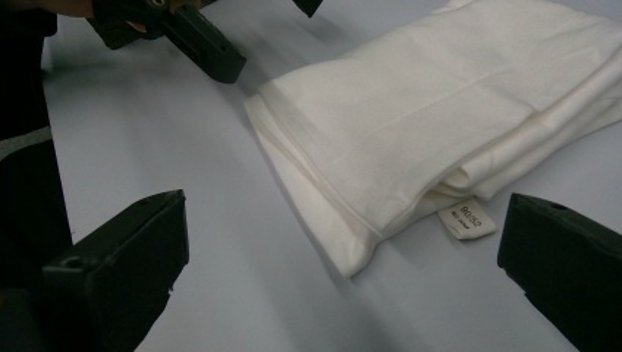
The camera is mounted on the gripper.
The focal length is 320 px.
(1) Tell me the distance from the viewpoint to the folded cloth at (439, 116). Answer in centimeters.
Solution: 17.2 cm from the camera.
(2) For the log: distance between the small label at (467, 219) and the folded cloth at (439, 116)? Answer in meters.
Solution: Close to 0.056 m.
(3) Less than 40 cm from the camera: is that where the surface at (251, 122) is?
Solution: yep
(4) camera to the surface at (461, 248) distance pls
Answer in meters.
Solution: Roughly 0.158 m.
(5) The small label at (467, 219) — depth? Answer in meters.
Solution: Looks like 0.163 m.
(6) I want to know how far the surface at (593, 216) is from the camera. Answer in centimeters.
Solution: Roughly 15.6 cm from the viewpoint.
